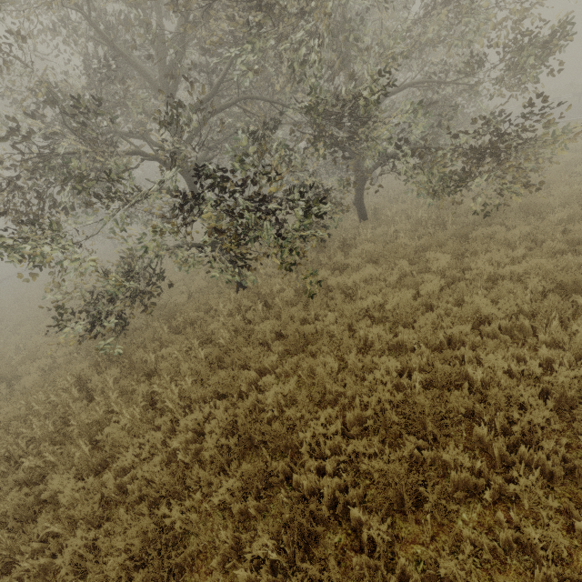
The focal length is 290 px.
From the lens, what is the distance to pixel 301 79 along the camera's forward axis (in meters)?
6.41

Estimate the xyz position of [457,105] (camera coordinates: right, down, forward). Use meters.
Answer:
(5.29, -5.86, 9.22)

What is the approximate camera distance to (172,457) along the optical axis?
5.23 meters

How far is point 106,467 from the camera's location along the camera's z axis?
18.4 feet

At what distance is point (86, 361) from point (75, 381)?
135 centimetres

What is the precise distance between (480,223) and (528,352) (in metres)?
7.12

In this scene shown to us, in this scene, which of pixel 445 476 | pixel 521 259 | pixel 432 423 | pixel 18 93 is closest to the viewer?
pixel 445 476

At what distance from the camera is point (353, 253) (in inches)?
414

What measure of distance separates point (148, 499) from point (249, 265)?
5.03 metres

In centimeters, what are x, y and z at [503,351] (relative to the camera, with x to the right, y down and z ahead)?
(359, 102, 493)

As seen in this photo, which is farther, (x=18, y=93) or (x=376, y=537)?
(x=18, y=93)

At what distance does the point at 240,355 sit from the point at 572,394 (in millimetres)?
5716

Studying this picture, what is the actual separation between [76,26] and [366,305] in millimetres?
10888

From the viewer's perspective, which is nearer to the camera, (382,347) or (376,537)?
(376,537)

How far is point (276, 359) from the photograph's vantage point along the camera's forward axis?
22.7 ft

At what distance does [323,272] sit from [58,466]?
768cm

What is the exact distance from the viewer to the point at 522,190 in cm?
748

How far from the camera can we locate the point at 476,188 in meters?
12.8

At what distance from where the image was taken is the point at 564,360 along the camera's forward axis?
14.3 feet

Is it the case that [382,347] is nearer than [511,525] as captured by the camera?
No

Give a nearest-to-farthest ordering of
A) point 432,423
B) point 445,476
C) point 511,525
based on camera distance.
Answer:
point 511,525
point 445,476
point 432,423

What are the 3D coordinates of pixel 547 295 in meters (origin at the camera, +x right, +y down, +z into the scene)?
(5.22, 0.08, 5.92)

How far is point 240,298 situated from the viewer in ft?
31.1
